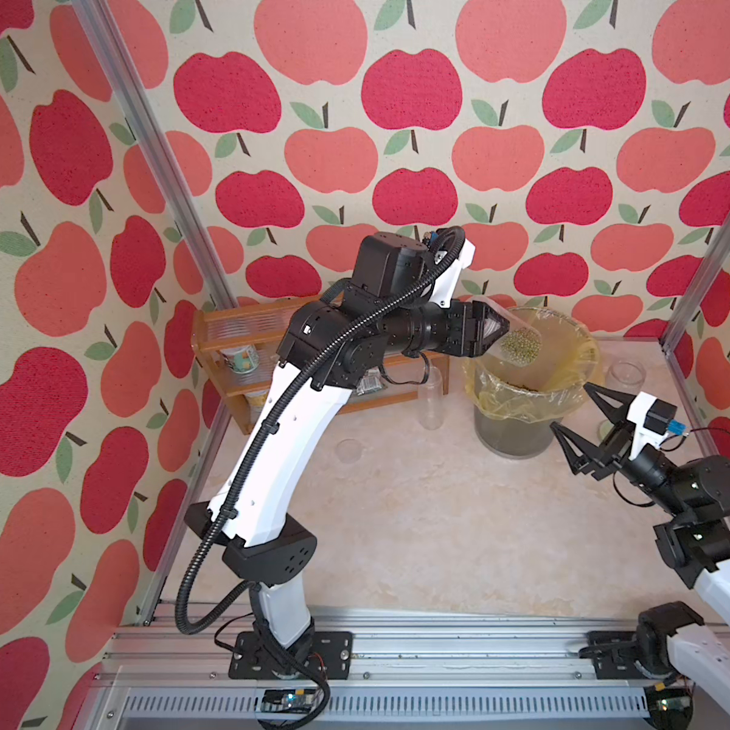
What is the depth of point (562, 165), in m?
0.92
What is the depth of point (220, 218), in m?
0.99
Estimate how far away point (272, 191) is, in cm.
95.2
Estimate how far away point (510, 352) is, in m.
0.67
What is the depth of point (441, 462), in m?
1.00
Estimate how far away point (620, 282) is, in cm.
113.8
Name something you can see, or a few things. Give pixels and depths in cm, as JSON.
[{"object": "green white cup", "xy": [243, 359], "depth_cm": 92.8}]
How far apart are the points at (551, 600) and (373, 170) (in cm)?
90.9
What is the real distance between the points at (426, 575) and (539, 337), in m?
0.50
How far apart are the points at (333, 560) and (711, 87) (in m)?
1.13
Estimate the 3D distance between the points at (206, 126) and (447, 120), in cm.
46.1
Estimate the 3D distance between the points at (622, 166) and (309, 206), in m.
0.67
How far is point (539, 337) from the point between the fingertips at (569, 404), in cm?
10.7
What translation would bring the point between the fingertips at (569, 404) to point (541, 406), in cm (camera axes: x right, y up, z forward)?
-0.5, -0.9, 14.0
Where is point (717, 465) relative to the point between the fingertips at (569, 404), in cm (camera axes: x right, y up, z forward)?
13.7, -6.5, -12.1
